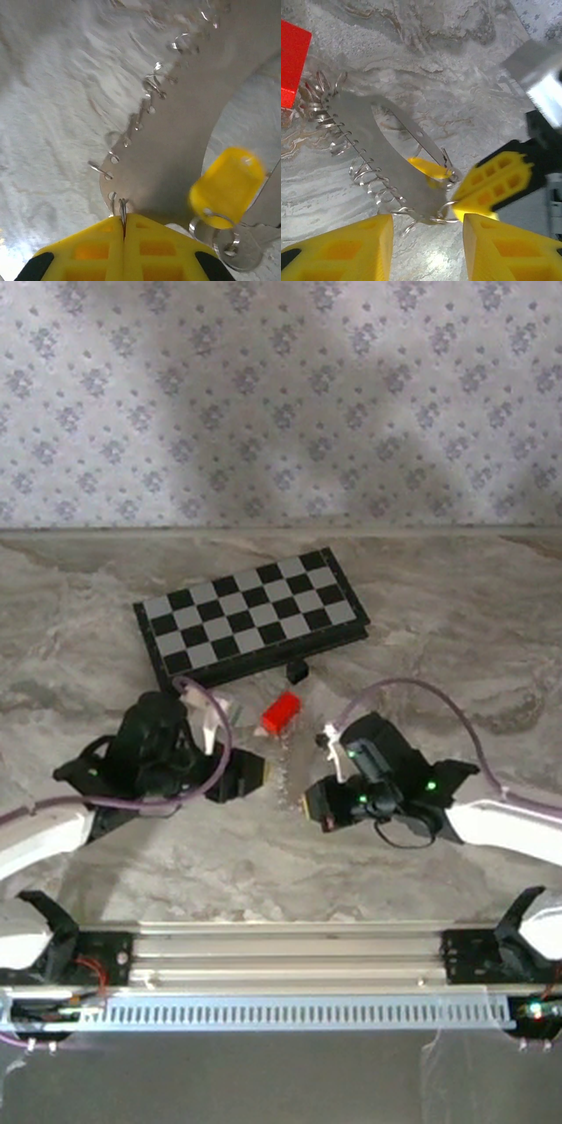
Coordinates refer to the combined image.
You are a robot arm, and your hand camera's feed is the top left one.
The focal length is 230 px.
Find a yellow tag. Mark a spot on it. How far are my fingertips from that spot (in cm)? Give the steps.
Where the fingertips would meet: pixel (124, 227), depth ≈ 9.3 cm
Yellow tag: pixel (226, 184), depth ≈ 11.8 cm
Forward = object depth - fingertip depth = 11.8 - 9.3 = 2.5 cm
Right of the fingertips ≈ 5.4 cm
Down from the fingertips ≈ -1.3 cm
Straight-line distance = √(forward² + right² + down²) = √(2.5² + 5.4² + (-1.3)²) = 6.1 cm
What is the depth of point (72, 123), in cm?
19.1
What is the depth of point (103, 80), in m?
0.178
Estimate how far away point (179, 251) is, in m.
0.064
